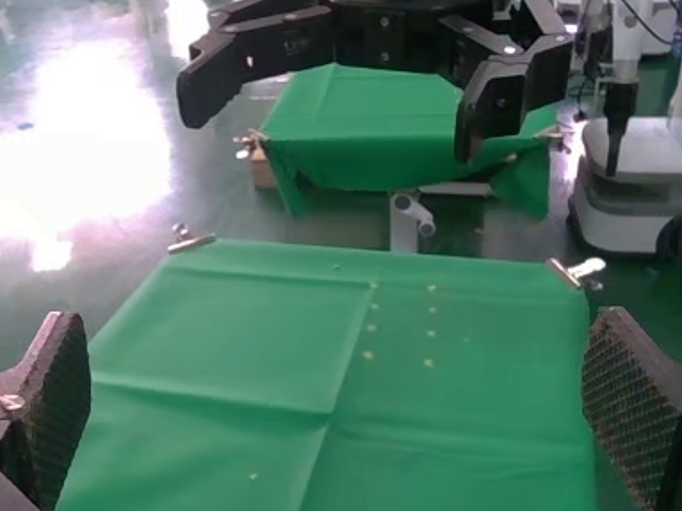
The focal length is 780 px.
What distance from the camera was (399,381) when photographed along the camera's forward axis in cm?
85.7

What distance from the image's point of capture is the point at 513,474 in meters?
0.742

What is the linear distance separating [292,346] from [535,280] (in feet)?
1.122

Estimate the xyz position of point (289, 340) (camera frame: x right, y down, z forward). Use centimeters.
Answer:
(-6.2, 10.2, 91.8)

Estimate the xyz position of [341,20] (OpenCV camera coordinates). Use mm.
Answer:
(-1, -103, 346)

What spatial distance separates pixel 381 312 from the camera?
971 mm

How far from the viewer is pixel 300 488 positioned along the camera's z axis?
0.725 meters

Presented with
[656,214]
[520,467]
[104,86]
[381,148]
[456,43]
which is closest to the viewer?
[456,43]

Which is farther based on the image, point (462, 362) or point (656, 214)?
point (656, 214)

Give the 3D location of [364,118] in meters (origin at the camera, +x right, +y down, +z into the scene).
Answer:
(0.043, -0.268, 1.548)

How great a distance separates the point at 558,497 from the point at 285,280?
0.459 meters

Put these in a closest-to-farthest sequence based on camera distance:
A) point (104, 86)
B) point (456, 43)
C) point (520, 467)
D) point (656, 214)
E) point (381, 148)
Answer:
point (456, 43)
point (520, 467)
point (381, 148)
point (656, 214)
point (104, 86)

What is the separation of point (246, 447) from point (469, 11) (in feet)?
1.783

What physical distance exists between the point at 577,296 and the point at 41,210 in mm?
2232

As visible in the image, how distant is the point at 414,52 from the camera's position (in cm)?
34.8

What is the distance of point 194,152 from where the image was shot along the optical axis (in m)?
3.214

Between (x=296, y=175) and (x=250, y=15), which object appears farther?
(x=296, y=175)

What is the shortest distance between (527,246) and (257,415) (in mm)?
1629

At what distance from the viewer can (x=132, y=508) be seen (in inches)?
27.51

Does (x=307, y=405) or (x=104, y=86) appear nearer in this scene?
(x=307, y=405)

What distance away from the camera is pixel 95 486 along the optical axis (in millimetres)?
719

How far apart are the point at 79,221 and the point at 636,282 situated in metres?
1.807

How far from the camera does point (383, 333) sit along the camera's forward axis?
93.4 centimetres
